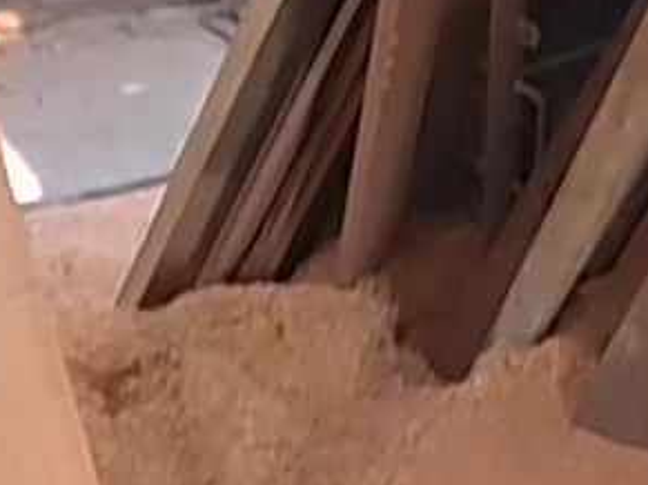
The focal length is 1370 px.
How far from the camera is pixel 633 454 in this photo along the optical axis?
153.5cm

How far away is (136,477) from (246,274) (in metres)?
0.60

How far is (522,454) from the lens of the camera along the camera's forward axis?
154.7cm

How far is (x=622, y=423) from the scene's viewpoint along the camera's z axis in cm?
153.3

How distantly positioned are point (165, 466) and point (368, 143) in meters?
0.51

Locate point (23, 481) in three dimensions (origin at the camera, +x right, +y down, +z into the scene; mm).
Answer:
(-150, 120, 703)

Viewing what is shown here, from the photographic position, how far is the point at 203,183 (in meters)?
2.18

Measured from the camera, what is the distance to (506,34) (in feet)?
5.84

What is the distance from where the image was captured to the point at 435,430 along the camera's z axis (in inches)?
62.59

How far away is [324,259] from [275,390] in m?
0.40

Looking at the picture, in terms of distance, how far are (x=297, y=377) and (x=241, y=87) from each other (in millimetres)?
473

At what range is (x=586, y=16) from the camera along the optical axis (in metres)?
1.74

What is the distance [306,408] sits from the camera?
70.23 inches

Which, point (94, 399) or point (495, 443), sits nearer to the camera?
point (495, 443)

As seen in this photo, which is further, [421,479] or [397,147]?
[397,147]

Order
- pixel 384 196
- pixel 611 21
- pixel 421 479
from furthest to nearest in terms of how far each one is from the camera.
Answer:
pixel 384 196 → pixel 611 21 → pixel 421 479

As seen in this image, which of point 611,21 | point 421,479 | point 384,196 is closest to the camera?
point 421,479

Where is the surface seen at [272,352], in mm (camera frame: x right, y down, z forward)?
(-71, 154, 1926)

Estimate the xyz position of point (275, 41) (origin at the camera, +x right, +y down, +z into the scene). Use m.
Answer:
(-0.071, -0.295, 2.018)

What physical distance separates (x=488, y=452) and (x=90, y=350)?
690 mm

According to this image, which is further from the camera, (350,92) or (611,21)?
(350,92)

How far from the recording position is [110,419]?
193.8cm

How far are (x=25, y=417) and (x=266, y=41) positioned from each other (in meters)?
1.36
